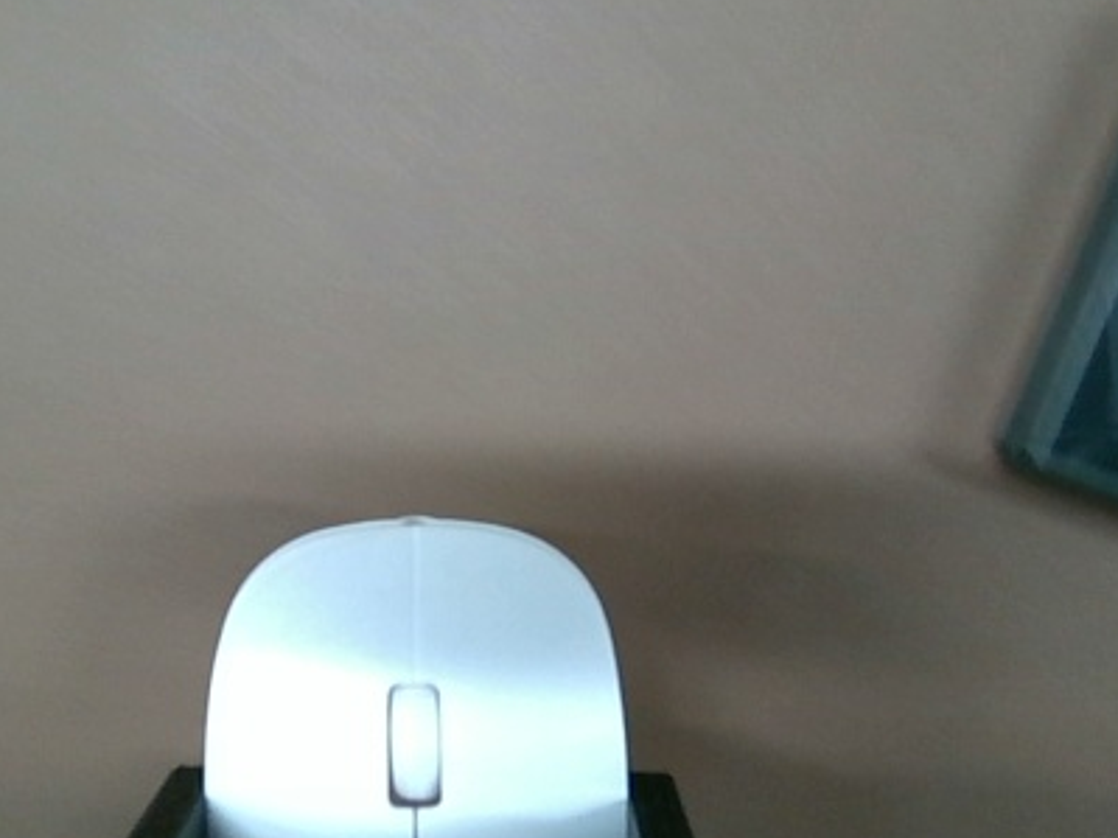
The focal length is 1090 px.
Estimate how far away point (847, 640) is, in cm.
18.6
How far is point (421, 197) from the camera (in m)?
0.182
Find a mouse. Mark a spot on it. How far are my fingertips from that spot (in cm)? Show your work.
Where the fingertips would meet: pixel (419, 826), depth ≈ 16.4 cm
Mouse: pixel (413, 704), depth ≈ 13.4 cm
Ahead = object depth − fingertip depth = 13.4 − 16.4 = -3.0 cm
Right of the fingertips ≈ 0.1 cm
Down from the fingertips ≈ -2.7 cm
Distance = √(ahead² + right² + down²) = √((-3.0)² + 0.1² + (-2.7)²) = 4.0 cm
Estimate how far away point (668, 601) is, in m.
0.187
